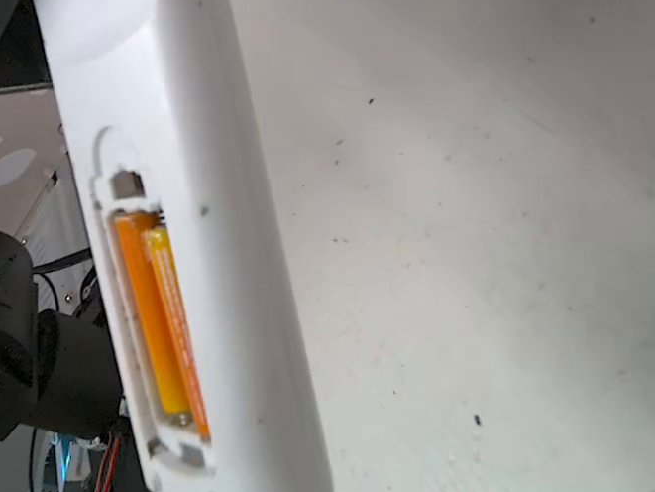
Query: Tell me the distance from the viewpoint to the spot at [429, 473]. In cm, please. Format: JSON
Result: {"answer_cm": 26.2}
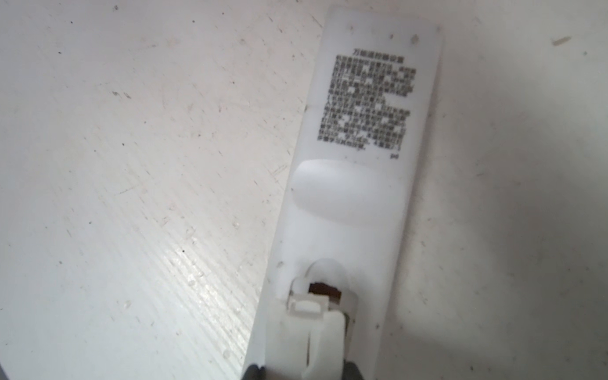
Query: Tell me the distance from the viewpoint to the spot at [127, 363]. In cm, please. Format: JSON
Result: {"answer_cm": 12.6}
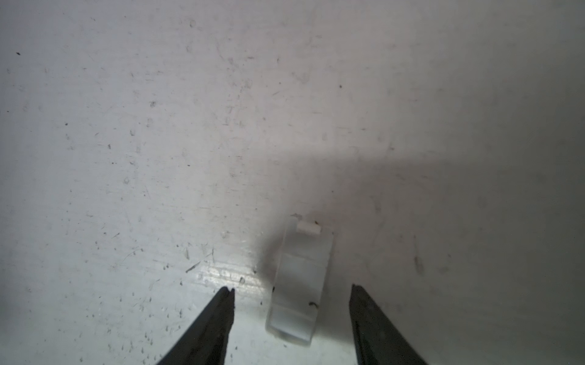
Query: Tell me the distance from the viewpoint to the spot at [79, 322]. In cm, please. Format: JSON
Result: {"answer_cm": 13.8}
